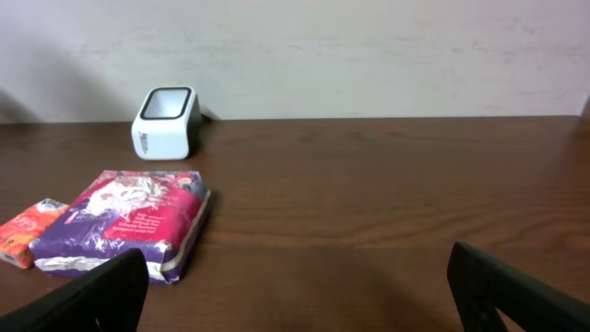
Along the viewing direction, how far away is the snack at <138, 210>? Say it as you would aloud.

twenty-eight centimetres

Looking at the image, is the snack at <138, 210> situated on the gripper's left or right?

left

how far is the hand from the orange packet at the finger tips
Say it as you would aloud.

thirty-five centimetres

